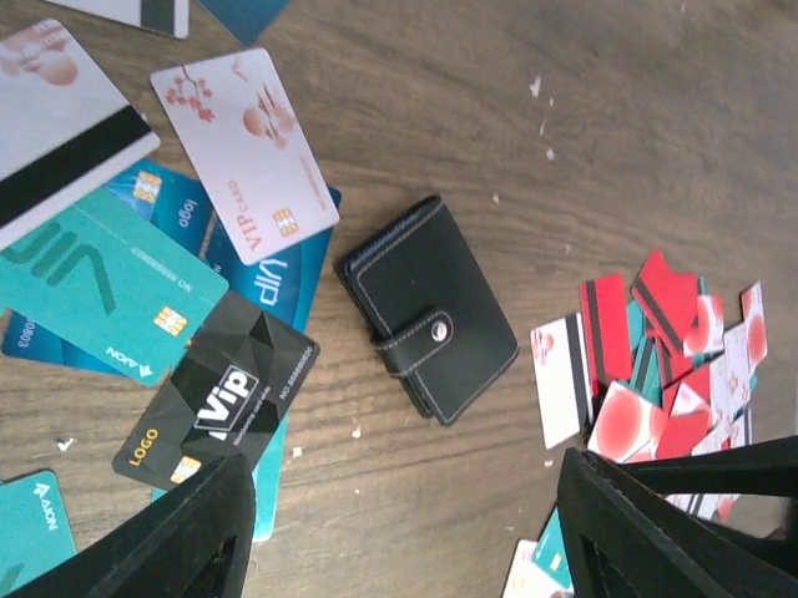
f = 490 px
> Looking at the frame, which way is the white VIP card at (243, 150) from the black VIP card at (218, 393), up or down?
up
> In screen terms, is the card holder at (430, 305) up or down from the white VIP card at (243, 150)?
down
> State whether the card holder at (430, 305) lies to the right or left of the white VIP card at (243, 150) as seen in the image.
right
